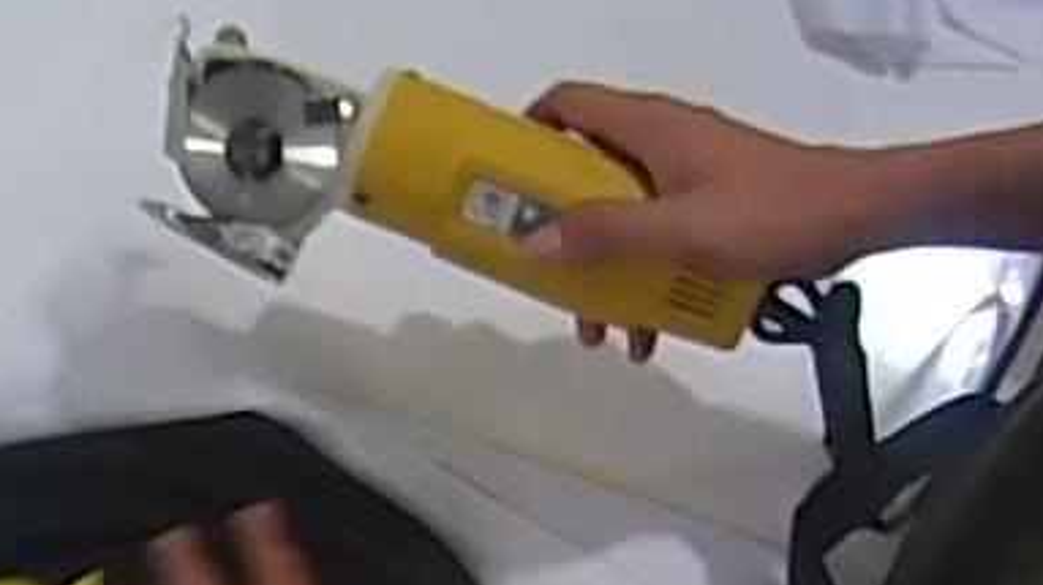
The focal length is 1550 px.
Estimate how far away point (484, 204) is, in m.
0.582
